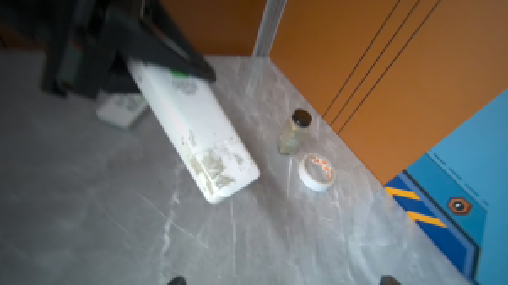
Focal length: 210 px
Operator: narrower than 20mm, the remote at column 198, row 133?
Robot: no
